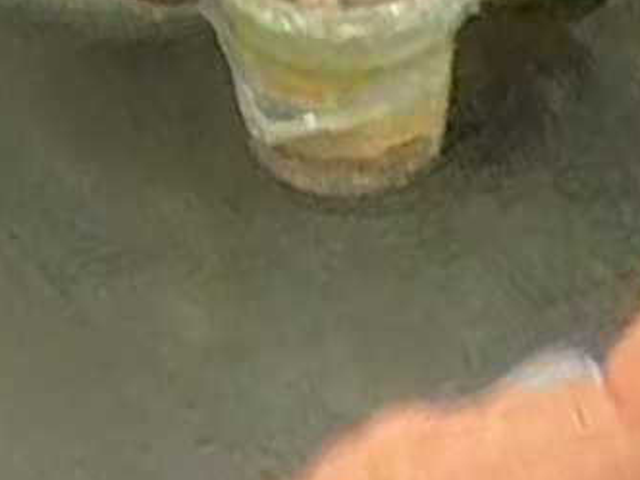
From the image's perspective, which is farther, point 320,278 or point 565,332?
point 565,332

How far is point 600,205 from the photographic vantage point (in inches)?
72.10

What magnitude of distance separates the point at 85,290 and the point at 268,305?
24.0 centimetres

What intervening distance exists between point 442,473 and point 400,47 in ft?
3.943

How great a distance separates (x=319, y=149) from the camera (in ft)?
5.445

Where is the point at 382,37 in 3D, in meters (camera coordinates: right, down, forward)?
(0.067, -0.219, 1.607)

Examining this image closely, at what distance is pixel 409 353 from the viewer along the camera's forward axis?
177.0 cm

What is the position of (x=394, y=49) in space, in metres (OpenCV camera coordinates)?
(0.080, -0.208, 1.623)

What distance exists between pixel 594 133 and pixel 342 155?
34.1cm

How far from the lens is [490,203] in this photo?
1.812 meters

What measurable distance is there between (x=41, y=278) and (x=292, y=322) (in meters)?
0.292

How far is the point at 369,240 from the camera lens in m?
1.729

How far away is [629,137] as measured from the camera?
1839mm

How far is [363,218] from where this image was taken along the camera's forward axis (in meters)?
1.724

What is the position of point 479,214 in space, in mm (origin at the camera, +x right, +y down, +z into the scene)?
(189, -31, 1802)

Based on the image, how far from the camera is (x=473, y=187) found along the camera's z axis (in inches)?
70.84

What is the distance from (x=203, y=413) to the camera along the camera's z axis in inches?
63.79

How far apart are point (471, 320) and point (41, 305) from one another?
1.698 feet
